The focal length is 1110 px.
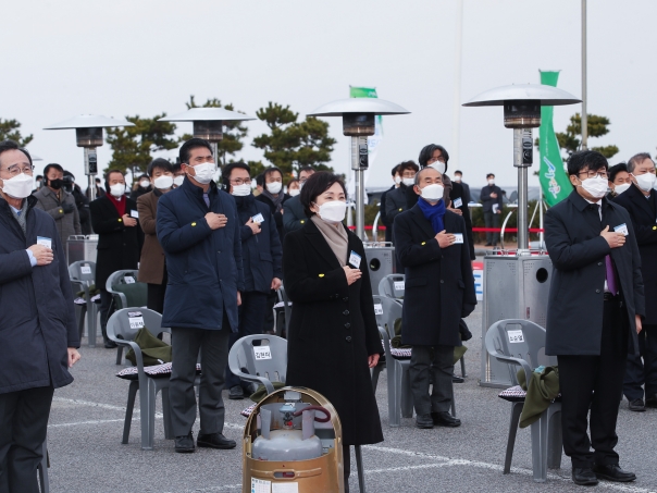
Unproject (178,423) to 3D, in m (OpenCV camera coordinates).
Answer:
(-1.01, 1.20, 7.48)

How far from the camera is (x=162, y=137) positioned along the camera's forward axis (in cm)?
3871

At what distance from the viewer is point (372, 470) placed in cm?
690

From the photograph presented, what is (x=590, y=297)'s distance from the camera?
6.32 m

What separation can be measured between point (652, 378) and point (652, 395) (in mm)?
142

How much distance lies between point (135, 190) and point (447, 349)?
1055cm

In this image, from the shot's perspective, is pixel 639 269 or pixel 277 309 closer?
pixel 639 269

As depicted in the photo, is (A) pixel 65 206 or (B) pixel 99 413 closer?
(B) pixel 99 413

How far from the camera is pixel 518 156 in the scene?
35.8 ft

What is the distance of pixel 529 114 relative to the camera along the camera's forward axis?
1083cm

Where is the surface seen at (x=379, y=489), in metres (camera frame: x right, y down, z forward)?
(0.29, 1.40, 6.42)

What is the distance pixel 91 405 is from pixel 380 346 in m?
4.12

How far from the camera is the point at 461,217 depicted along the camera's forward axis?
872 centimetres

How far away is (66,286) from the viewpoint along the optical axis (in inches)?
215

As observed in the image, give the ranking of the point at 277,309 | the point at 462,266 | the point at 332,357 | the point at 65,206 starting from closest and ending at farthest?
the point at 332,357 < the point at 462,266 < the point at 277,309 < the point at 65,206

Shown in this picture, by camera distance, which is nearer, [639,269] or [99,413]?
[639,269]

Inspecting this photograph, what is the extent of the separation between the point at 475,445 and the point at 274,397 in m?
2.80

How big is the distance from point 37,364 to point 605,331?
3.18 metres

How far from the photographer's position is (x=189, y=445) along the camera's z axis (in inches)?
295

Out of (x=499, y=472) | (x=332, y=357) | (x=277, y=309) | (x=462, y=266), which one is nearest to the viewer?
(x=332, y=357)

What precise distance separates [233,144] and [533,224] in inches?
426

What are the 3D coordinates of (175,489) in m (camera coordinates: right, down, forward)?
(-0.89, 1.41, 6.45)

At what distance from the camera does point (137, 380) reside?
7874mm
